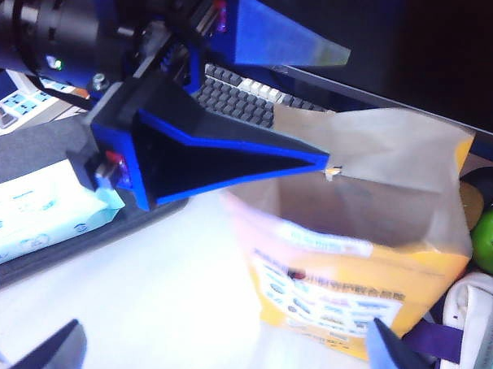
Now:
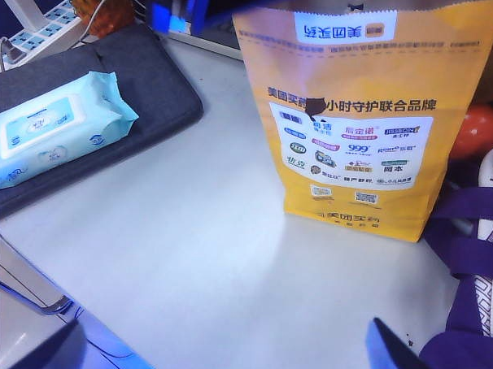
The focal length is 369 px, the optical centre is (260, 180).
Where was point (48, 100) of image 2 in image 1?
[35, 181]
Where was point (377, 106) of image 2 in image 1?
[352, 288]
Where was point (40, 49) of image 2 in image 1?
[32, 115]
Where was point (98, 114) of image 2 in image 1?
[84, 203]
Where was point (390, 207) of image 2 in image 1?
[361, 344]
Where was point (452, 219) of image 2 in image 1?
[417, 353]
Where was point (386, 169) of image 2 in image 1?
[357, 325]
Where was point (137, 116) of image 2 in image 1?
[123, 205]
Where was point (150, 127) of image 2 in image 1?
[136, 213]
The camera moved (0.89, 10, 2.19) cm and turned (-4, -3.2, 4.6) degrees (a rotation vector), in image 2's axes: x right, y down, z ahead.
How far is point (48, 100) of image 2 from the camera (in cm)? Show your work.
Match in image 1: (35, 181)
Lens distortion: small
With the camera's turn undone = (35, 181) rotated by (4, 3.2, -4.6) degrees = (62, 172)
Parallax in y = 172 - 100 = 72 px
Pixels from centre = 172 - 180 = -8 px
Depth = (focal length * move down - pixels from centre * move ahead) / parallax = (369 * 10 - (-8) * 2.19) / 72 = (3690 - (-17.52)) / 72 = 3707.52 / 72 = 51.5 cm
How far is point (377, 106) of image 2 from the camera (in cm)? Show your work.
Match in image 1: (352, 288)
Lens distortion: small
With the camera's turn undone = (352, 288) rotated by (4, 3.2, -4.6) degrees = (380, 254)
Parallax in y = 254 - 106 = 148 px
Pixels from centre = 254 - 180 = 74 px
Depth = (focal length * move down - pixels from centre * move ahead) / parallax = (369 * 10 - 74 * 2.19) / 148 = (3690 - 162.06) / 148 = 3527.94 / 148 = 23.8 cm
